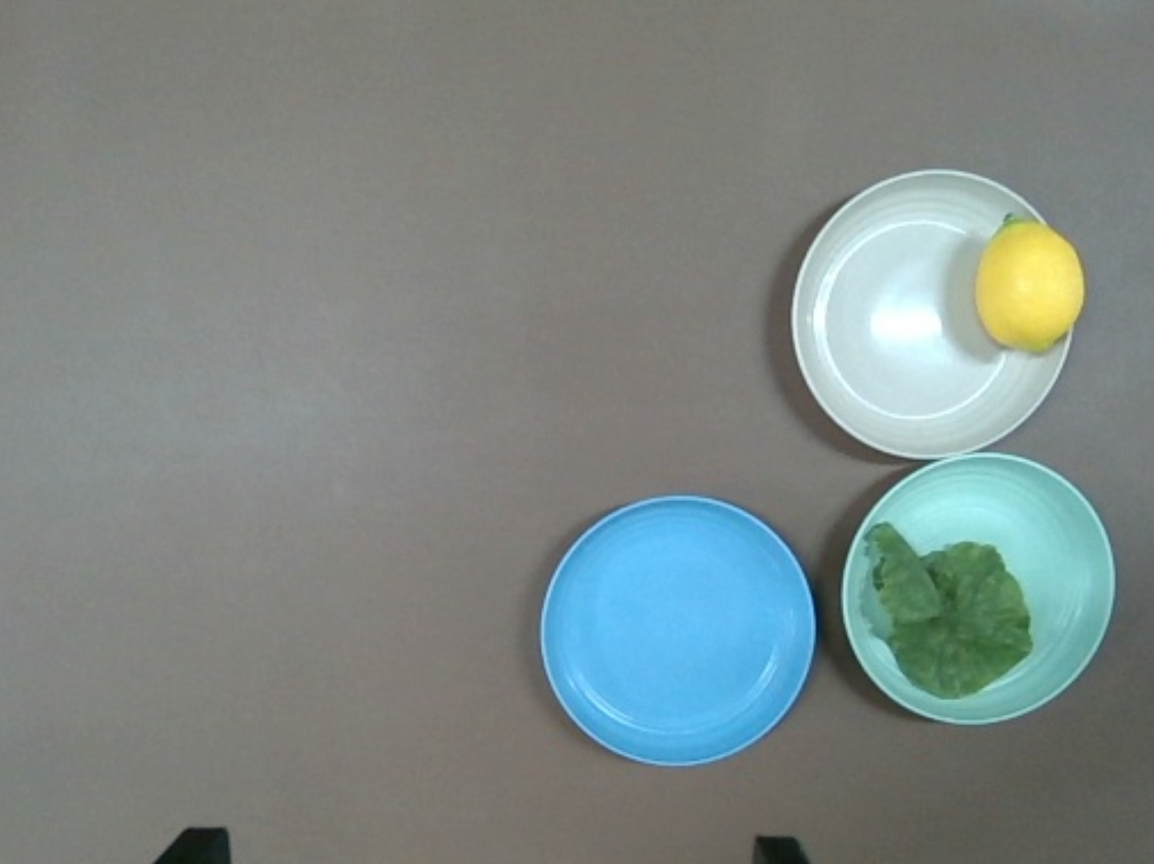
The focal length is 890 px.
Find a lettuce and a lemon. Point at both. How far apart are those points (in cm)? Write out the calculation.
Lettuce: at (956, 604), depth ≈ 64.1 cm
Lemon: at (1031, 277), depth ≈ 57.1 cm
Offset across the image ≈ 21.8 cm
Depth offset = 64.1 - 57.1 = 7.0 cm
Distance = √(offset across the image² + depth offset²) = √(21.8² + 7.0²) = 22.9 cm
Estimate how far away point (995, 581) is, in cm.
64.0
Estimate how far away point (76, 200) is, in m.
0.63
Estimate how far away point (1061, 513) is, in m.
0.63
